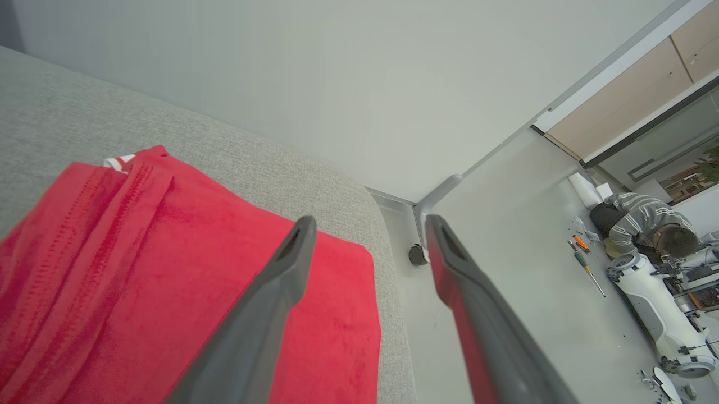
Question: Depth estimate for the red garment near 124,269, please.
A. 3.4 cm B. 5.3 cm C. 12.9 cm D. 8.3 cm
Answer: C

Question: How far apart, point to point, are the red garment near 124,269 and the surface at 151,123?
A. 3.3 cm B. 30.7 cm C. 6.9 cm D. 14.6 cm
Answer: D

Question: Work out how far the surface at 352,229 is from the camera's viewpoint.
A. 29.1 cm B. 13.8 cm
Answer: A

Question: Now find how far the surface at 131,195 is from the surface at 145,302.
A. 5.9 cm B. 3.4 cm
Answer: A

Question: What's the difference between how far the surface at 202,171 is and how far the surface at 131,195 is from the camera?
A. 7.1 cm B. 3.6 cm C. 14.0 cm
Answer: A

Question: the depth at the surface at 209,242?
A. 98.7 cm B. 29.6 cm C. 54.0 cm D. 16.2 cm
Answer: D

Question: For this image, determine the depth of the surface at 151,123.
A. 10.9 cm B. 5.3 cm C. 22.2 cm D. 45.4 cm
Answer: C

